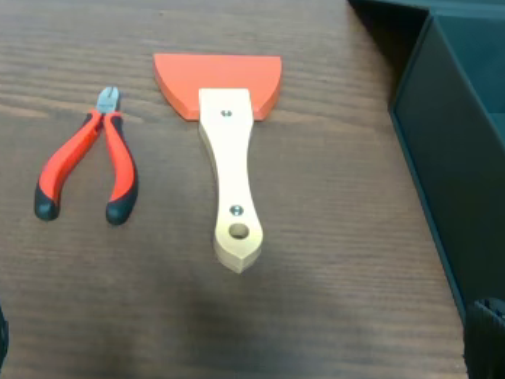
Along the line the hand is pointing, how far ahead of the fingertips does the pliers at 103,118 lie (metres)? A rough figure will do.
0.21 m

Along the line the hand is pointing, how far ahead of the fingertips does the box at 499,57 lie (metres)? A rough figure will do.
0.24 m

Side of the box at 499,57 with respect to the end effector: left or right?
right

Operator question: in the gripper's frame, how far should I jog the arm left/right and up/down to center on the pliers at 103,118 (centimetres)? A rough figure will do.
left: 8 cm, down: 4 cm

